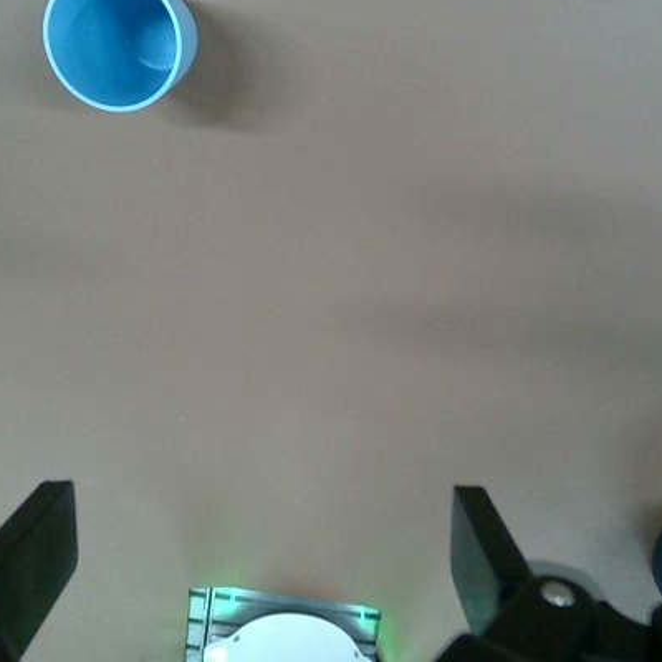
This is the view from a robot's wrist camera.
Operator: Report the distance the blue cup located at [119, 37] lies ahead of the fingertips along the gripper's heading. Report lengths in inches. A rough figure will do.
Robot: 12 in more.
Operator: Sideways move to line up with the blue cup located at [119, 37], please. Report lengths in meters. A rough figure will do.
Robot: Just about 0.12 m left.
